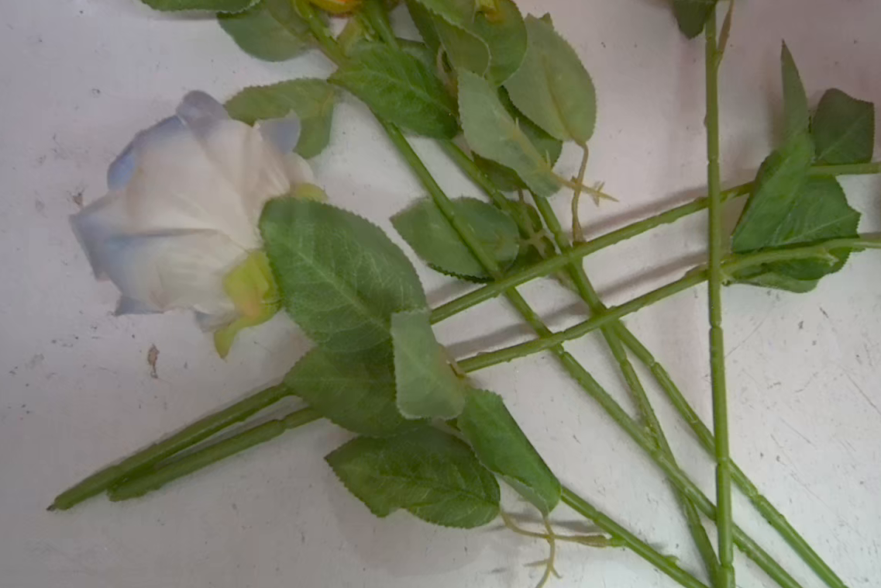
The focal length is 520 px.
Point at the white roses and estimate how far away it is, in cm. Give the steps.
Location: (190, 211)
Opposite edges: (155, 312), (233, 119)
Size in the image = sqrt((233 - 155)**2 + (312 - 119)**2) = 208 px
Physical size ~ 5.6 cm
Distance = focal length * physical size / size in the image = 520 * 5.6 / 208 = 14.0 cm
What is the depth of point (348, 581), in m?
0.179
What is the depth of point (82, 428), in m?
0.173
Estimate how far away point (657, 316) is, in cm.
22.5
